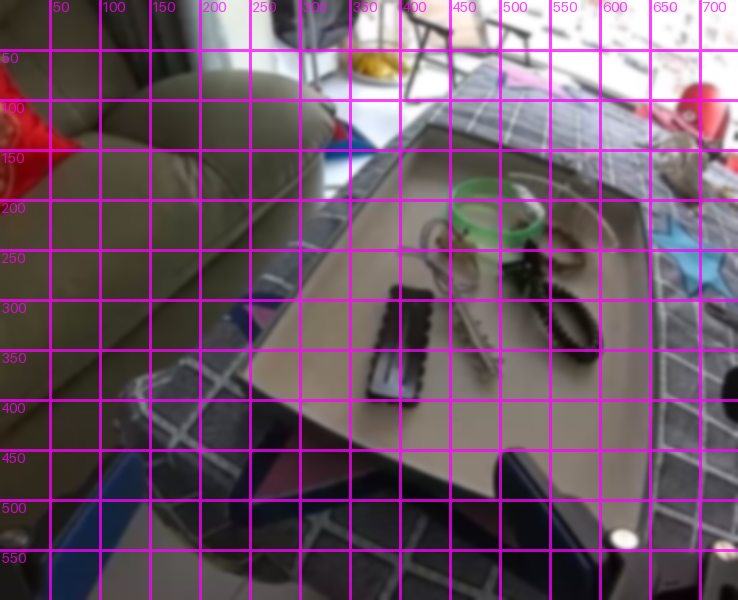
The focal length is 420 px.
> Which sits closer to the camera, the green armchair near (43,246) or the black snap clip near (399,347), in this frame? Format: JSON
{"answer": "black snap clip"}
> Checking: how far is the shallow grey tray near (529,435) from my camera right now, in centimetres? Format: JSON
{"answer_cm": 20.5}
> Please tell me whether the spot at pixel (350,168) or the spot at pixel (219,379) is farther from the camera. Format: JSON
{"answer": "spot at pixel (350,168)"}
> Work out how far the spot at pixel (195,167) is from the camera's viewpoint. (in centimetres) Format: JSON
{"answer_cm": 50.5}
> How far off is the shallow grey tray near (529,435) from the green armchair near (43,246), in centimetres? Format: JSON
{"answer_cm": 57.3}
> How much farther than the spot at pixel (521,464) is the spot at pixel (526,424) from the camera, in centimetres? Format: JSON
{"answer_cm": 11.4}
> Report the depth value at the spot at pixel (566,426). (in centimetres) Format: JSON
{"answer_cm": 20.9}
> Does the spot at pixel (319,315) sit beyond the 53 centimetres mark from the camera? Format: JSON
{"answer": false}
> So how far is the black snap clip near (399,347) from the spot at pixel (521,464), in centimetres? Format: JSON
{"answer_cm": 13.9}
